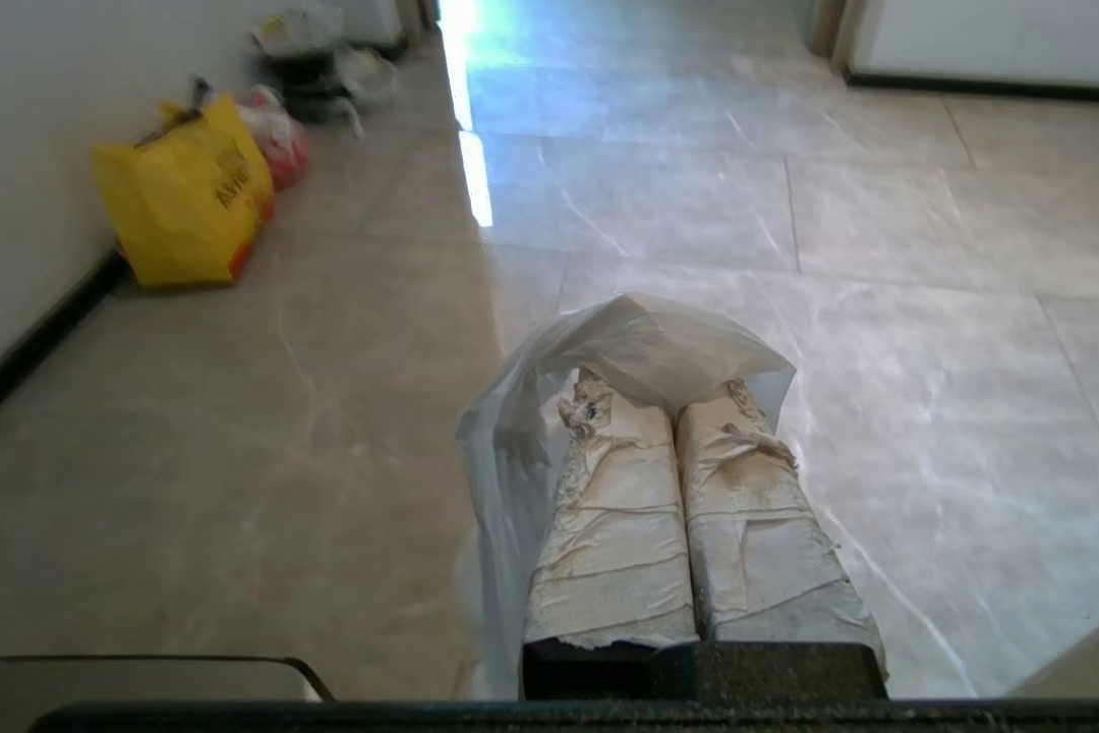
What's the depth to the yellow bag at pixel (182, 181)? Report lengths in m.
1.025 m.

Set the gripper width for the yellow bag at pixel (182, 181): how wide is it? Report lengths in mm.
275 mm.

